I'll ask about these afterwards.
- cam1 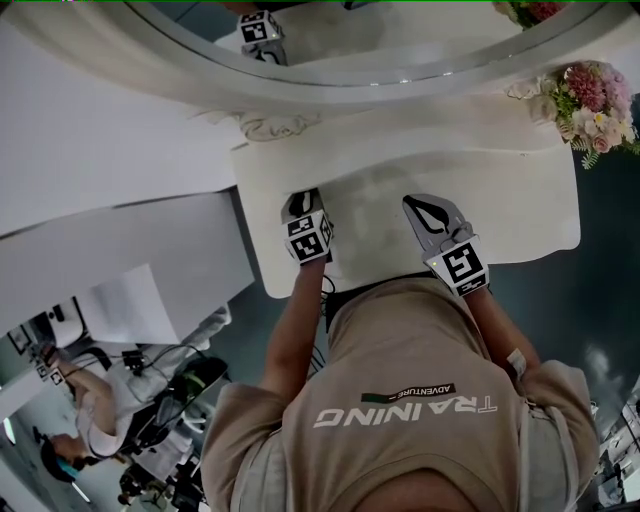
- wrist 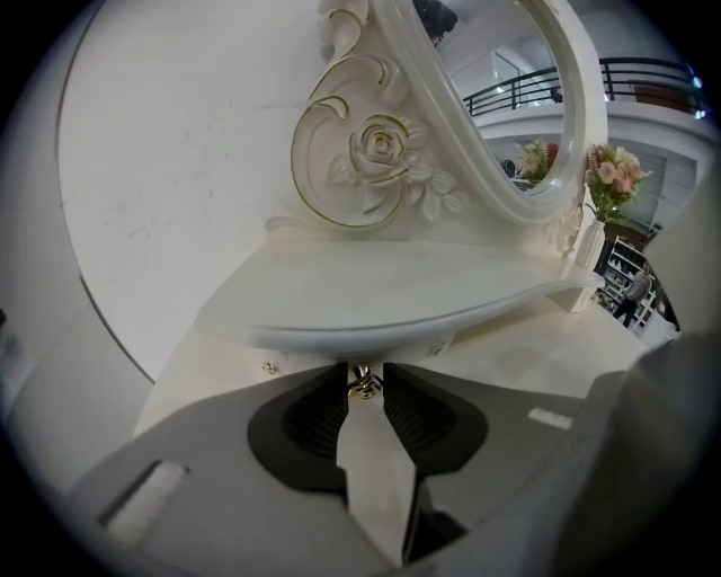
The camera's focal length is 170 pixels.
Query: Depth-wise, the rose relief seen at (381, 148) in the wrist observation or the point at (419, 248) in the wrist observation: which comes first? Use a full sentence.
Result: Between the rose relief seen at (381, 148) in the wrist observation and the point at (419, 248) in the wrist observation, the one that comes first in depth is the rose relief seen at (381, 148) in the wrist observation.
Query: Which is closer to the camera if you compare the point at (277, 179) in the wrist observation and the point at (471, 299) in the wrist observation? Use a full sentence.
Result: Of the point at (277, 179) in the wrist observation and the point at (471, 299) in the wrist observation, the shallower in depth is the point at (471, 299) in the wrist observation.
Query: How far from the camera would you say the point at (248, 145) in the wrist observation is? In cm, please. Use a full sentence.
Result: The camera is separated from the point at (248, 145) in the wrist observation by 14.1 centimetres.
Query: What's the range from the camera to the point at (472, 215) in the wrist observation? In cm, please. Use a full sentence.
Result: The z-distance from the camera to the point at (472, 215) in the wrist observation is 19.9 centimetres.
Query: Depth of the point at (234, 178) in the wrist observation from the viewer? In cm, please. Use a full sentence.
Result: Seen from the camera, the point at (234, 178) in the wrist observation lies at a depth of 15.6 centimetres.
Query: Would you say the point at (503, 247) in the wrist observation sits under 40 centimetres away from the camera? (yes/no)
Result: Yes
